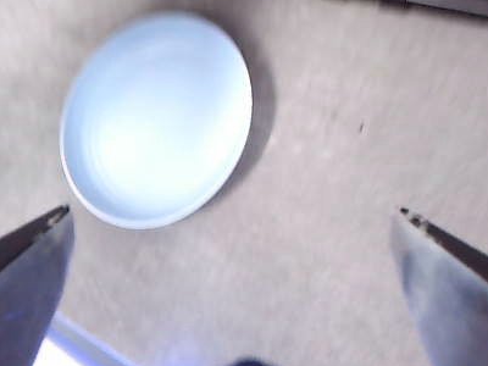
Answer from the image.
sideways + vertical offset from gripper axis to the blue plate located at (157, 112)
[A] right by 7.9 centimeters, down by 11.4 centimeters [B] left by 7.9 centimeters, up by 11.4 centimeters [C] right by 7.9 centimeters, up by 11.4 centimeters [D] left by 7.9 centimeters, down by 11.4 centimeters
[D]
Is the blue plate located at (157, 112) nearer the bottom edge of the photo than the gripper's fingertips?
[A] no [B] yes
[A]
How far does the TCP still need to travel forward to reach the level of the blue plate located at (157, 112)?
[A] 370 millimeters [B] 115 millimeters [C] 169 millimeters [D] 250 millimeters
[A]
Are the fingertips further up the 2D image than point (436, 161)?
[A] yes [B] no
[B]
